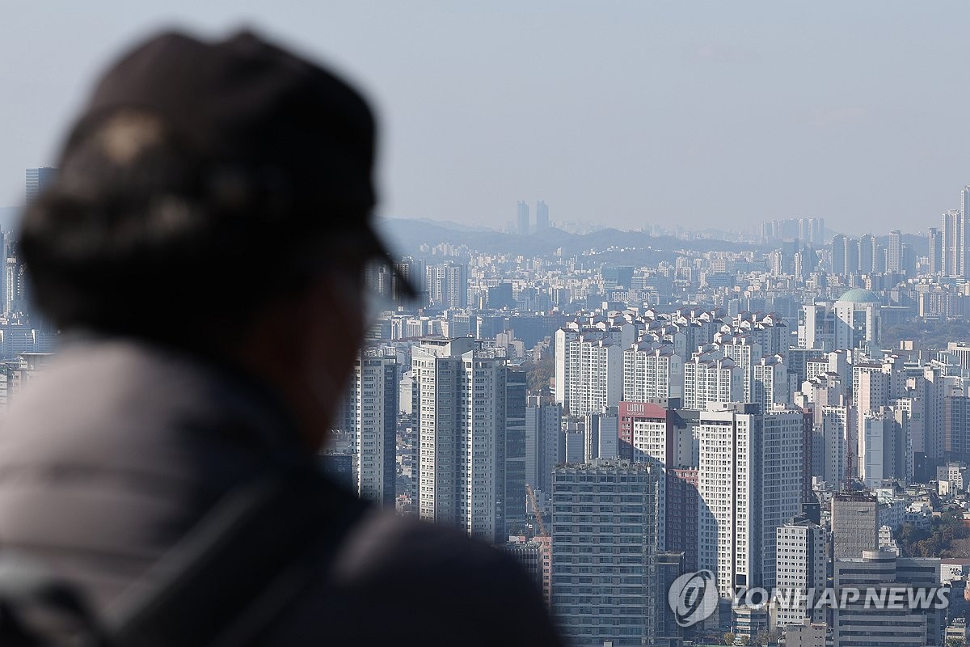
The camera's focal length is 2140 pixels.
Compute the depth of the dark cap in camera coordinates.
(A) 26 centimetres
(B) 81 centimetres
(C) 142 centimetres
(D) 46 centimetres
(C)
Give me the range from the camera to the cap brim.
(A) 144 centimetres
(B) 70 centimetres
(A)
